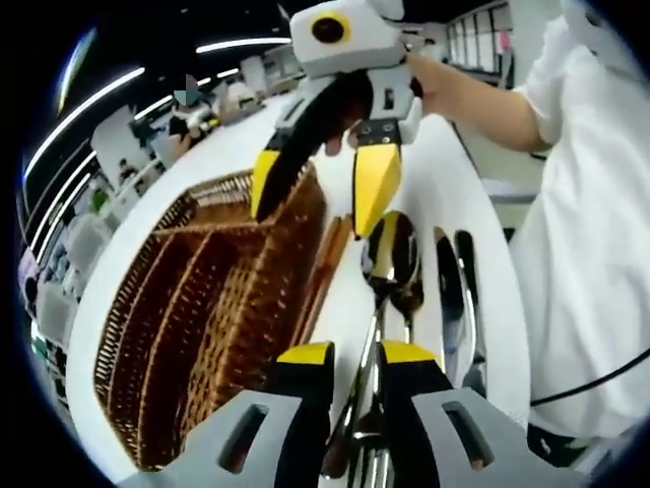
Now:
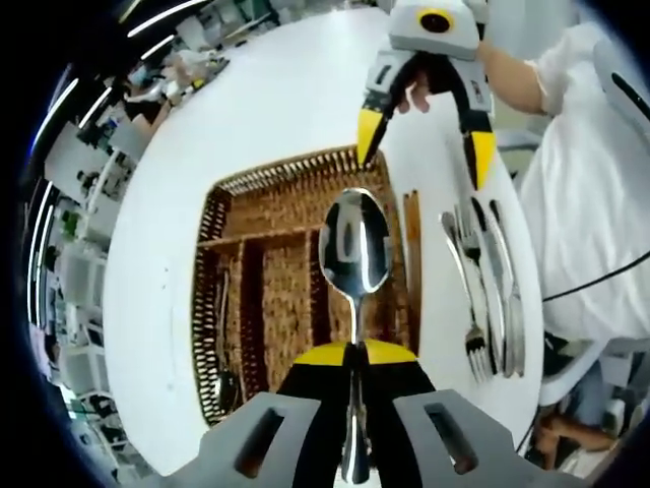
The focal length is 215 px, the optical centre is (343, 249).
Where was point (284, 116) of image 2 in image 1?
hidden
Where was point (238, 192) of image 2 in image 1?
[203, 203]
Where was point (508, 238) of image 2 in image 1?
[478, 285]
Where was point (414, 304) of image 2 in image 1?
hidden
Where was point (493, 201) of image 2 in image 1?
[462, 233]
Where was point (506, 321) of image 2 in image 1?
hidden
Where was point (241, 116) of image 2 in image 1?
[246, 148]
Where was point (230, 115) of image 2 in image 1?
[239, 146]
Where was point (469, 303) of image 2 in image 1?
hidden
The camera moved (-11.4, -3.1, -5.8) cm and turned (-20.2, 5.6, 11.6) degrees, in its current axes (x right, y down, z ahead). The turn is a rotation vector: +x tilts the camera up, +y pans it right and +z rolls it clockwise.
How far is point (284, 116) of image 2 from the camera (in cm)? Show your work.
Match in image 1: hidden, so can't triangulate
Estimated depth ≈ 34.8 cm
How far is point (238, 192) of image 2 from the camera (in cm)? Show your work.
Match in image 1: (203, 203)
Lens distortion: too large to triangulate
Estimated depth ≈ 29.1 cm
